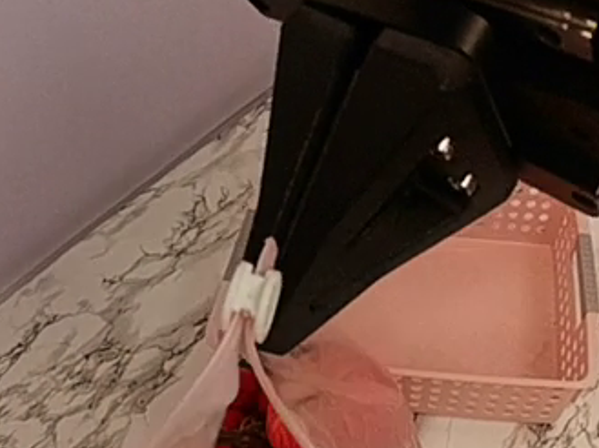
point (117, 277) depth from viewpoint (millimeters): 615
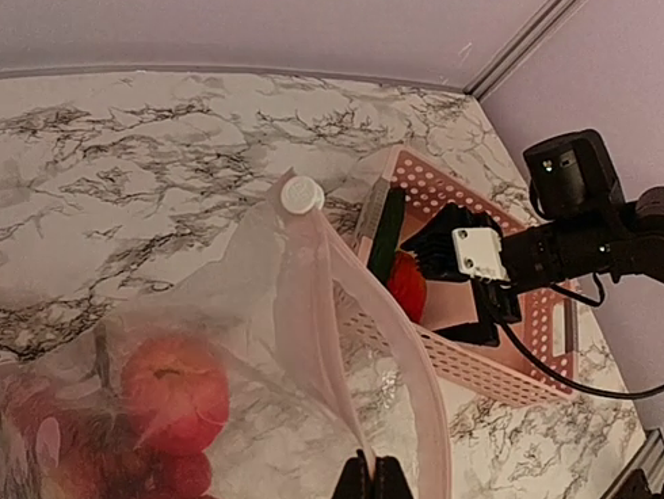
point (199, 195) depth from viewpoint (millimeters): 453
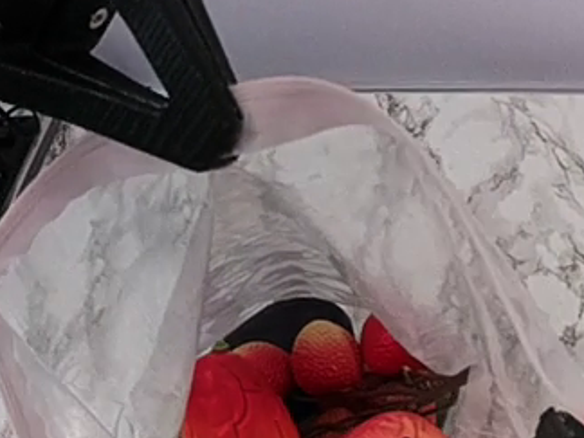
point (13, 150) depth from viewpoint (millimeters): 584
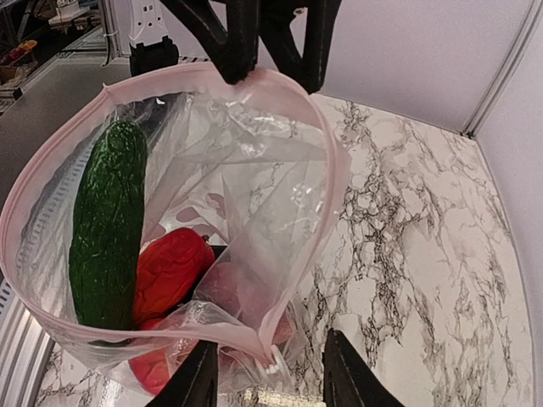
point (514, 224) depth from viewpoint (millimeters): 452
